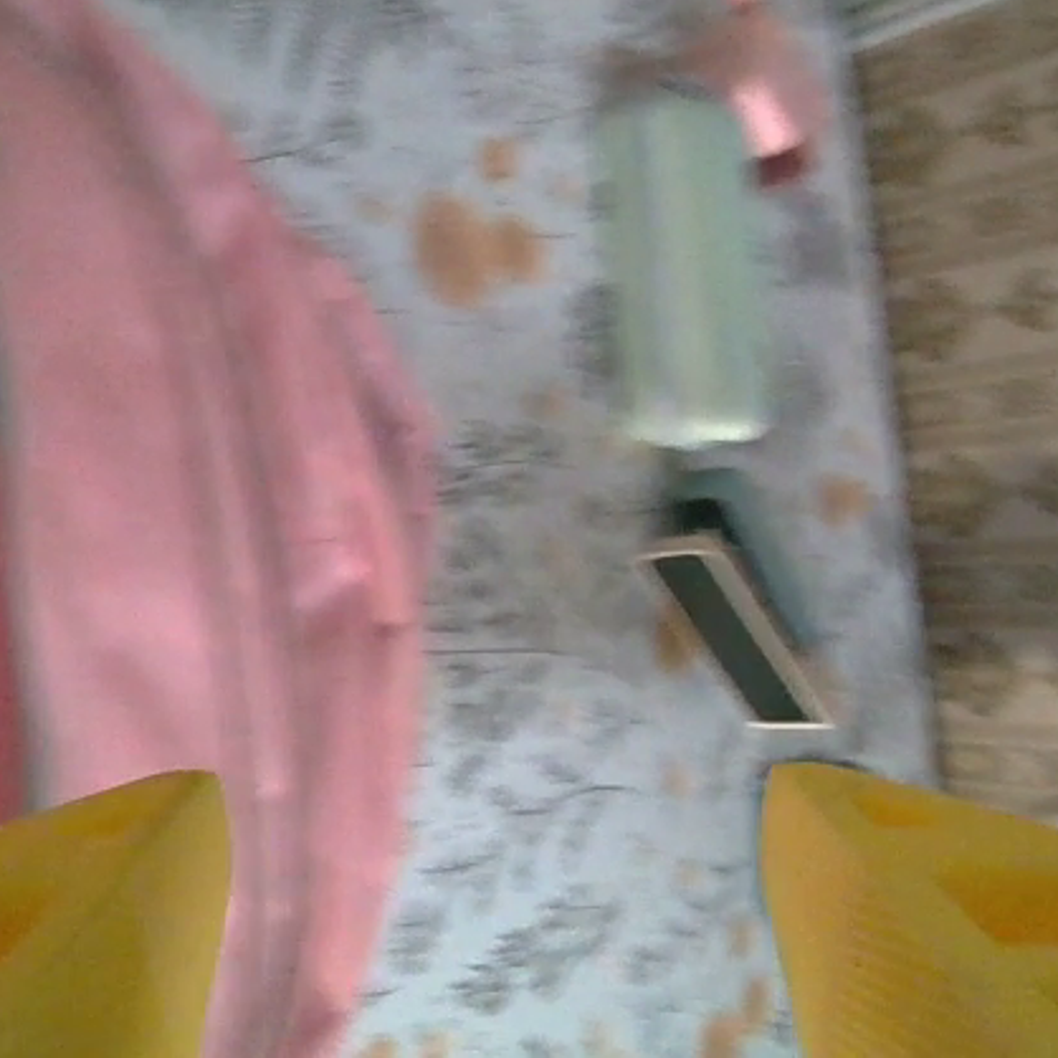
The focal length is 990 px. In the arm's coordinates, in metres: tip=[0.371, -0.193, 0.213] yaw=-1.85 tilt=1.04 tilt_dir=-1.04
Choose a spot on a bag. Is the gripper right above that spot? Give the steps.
Bag: pixel (49, 461)
Where the gripper would land: (58, 766)
Offset right in the picture ≈ -0.004 m
Offset up in the picture ≈ 0.047 m
Picture right, in the arm's axes = (cos(yaw), sin(yaw)) = (cos(-1.85), sin(-1.85)) = (-0.276, -0.961)
Picture up, in the arm's axes = (-sin(yaw), cos(yaw)) = (0.961, -0.276)
Move = offset right · picture right + offset up · picture up = -0.004 · (-0.276, -0.961) + 0.047 · (0.961, -0.276) = (0.046, -0.009) m
Goal = tip + move = (0.371, -0.193) + (0.046, -0.009) = (0.417, -0.202) m
Distance to move = √(0.046² + (-0.009)²) = 0.047 m
Lined up (within 0.02 m)? 0.047 ≥ 0.02, so no
